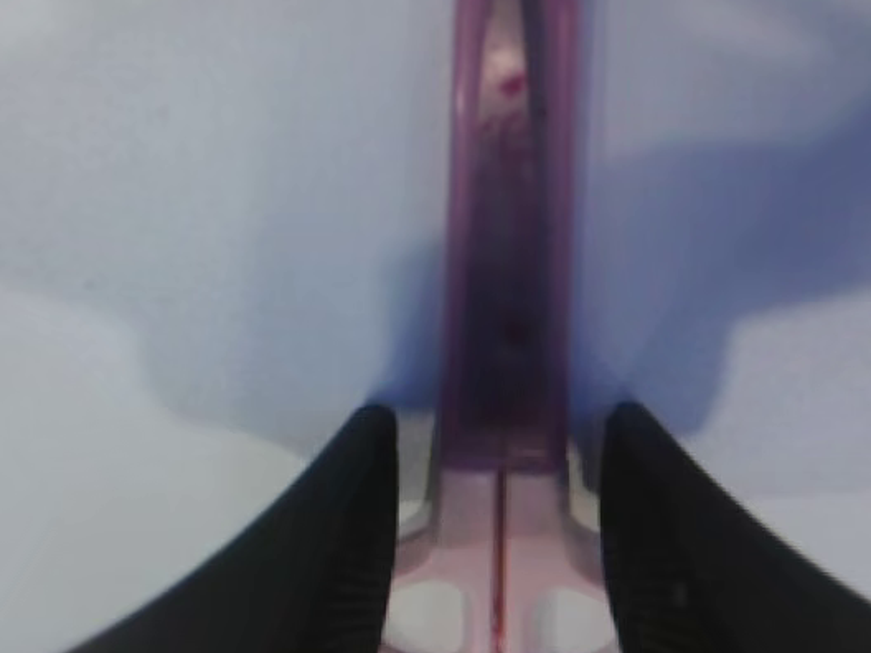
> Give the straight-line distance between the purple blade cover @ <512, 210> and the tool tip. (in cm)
Looks like 4.1 cm.
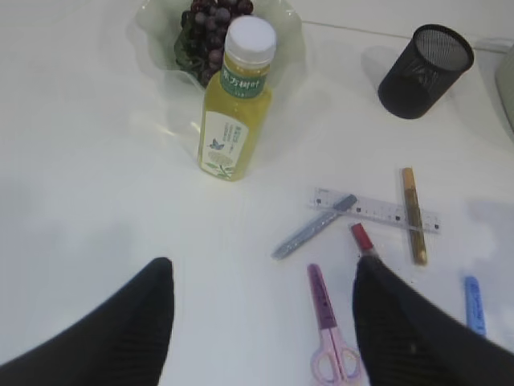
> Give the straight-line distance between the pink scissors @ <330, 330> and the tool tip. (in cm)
Looks like 32.7 cm.
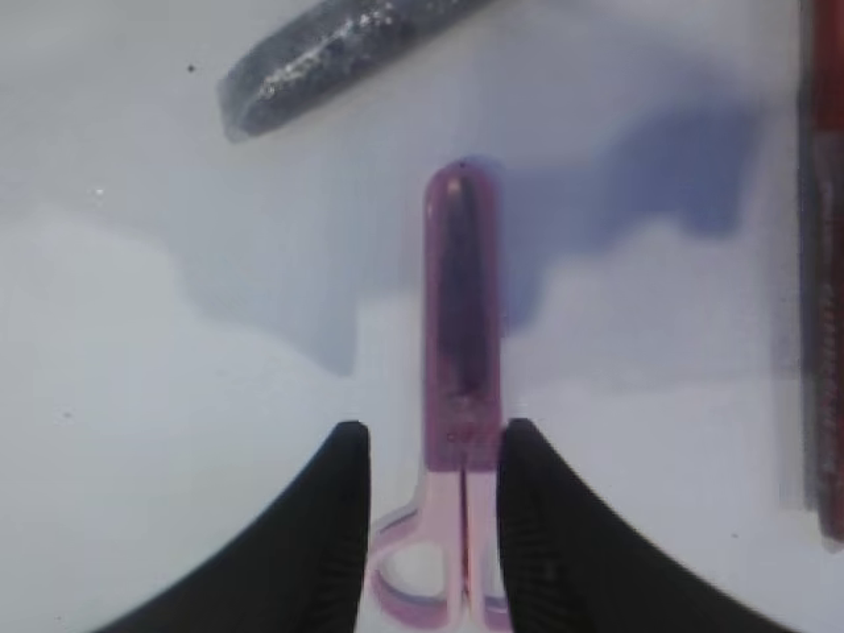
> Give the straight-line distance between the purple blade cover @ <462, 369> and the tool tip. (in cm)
Looks like 2.8 cm.
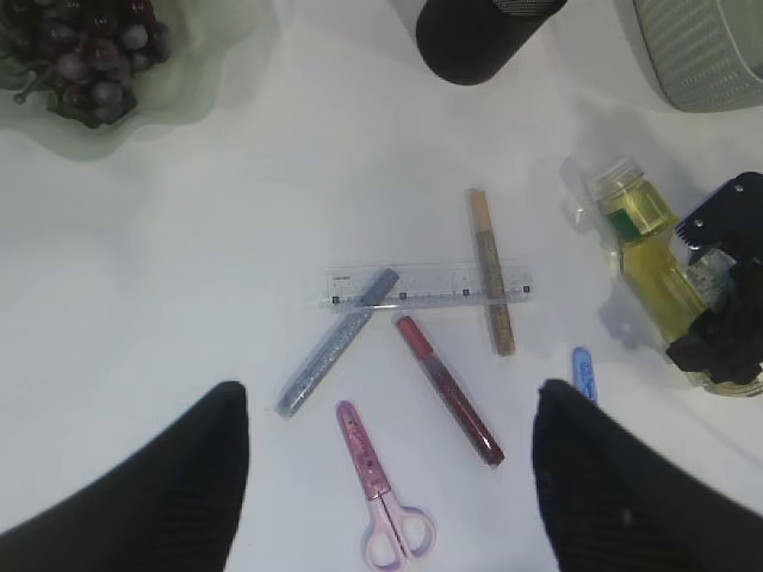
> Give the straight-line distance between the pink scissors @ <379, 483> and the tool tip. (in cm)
Looks like 31.9 cm.
